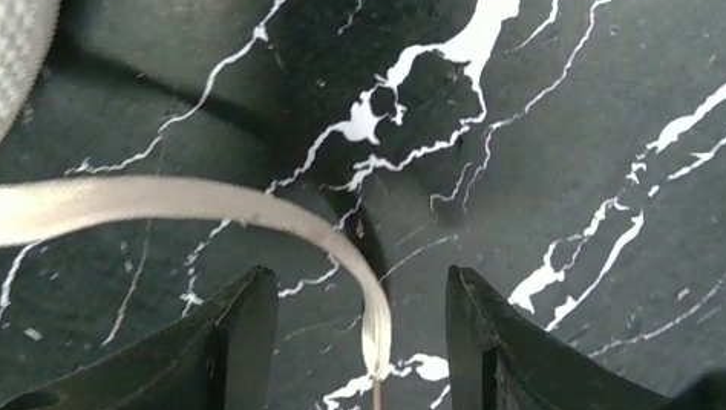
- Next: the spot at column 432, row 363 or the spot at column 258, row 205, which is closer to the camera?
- the spot at column 258, row 205
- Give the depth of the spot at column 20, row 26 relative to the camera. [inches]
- approximately 4.2 in
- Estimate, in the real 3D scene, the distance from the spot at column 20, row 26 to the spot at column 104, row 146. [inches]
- approximately 1.9 in
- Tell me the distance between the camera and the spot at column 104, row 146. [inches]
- approximately 6.0 in
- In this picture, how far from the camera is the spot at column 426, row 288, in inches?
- approximately 6.9 in
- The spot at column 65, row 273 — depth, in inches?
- approximately 6.8 in
